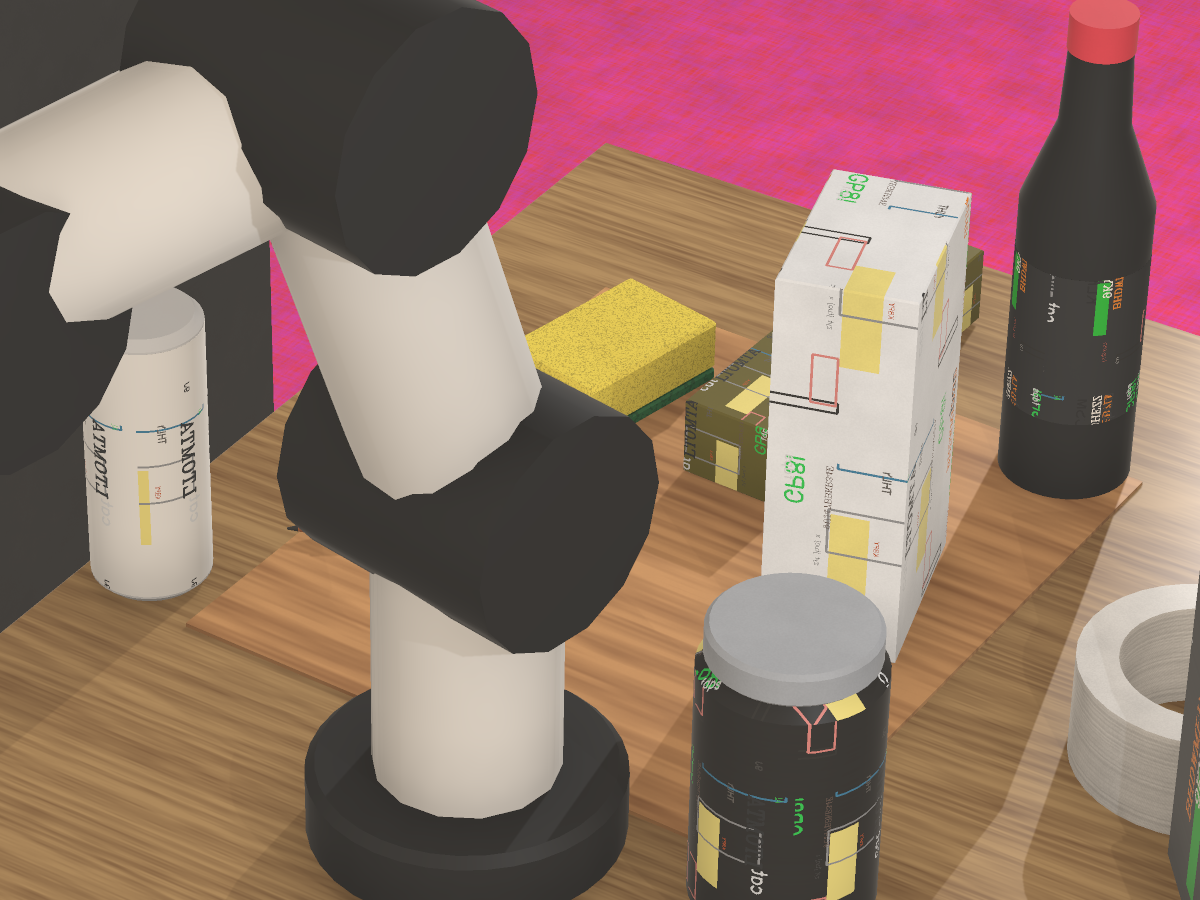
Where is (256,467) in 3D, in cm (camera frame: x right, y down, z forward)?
(-15.5, 0.8, 205.7)

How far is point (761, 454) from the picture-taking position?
2.02m

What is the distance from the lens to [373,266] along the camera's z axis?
1.56 m

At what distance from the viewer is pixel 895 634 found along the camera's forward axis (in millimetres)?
1931

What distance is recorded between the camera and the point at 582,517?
171.9 cm

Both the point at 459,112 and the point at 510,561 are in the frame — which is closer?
the point at 459,112

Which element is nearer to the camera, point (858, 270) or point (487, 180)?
point (487, 180)

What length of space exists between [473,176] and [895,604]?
1.346ft

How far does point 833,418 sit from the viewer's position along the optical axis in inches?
74.05

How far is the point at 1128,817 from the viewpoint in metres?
1.86

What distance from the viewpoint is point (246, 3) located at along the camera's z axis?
5.110ft

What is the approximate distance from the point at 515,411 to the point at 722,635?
0.12 meters

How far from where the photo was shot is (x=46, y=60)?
7.347 ft

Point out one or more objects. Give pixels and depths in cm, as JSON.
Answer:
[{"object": "can", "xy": [153, 458], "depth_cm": 192.5}, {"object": "jar", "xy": [788, 743], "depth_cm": 172.1}]

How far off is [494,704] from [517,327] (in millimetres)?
165

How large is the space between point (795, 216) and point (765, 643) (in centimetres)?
55.5

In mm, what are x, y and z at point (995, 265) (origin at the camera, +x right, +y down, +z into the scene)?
(307, -143, 3542)

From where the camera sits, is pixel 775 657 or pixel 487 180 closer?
pixel 487 180
